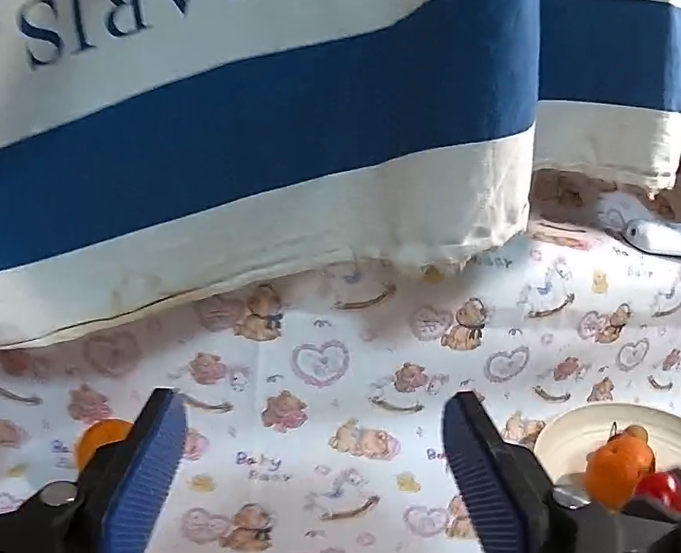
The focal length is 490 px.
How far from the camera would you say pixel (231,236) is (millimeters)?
226 millimetres.
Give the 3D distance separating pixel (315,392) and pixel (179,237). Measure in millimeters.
144 millimetres
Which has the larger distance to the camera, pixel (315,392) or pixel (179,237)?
Pixel (315,392) is the more distant one.
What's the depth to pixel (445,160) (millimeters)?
It's roughly 188 millimetres from the lens.
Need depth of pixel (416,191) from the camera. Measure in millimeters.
It's about 200 millimetres away.
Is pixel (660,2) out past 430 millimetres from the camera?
nope
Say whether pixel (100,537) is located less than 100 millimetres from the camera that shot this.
yep
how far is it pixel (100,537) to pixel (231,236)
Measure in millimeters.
Looks like 174 millimetres.
